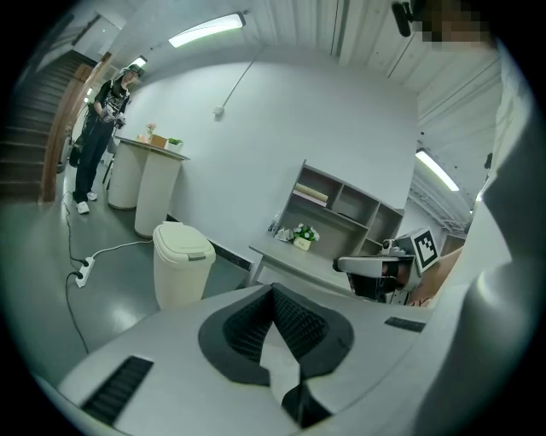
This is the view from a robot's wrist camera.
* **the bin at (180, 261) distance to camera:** 37.4 cm.
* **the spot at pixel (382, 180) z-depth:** 91.1 cm.
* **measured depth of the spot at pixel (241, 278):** 104.2 cm.
